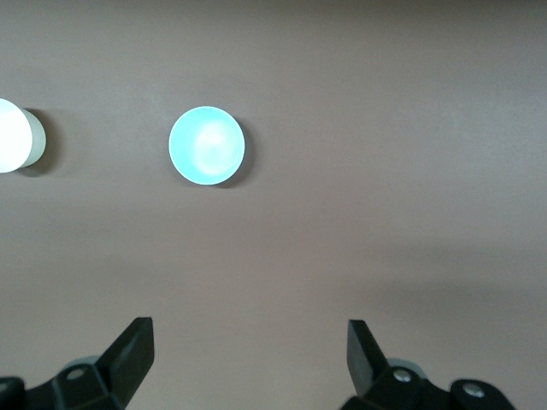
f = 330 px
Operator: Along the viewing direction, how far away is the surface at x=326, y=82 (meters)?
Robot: roughly 0.529 meters
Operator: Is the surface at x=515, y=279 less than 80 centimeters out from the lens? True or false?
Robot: true
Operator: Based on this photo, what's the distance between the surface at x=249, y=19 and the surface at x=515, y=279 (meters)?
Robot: roughly 0.609 meters
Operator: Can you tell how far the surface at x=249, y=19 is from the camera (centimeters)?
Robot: roughly 52.7 centimeters
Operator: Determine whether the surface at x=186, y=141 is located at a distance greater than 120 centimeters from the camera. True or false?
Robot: false
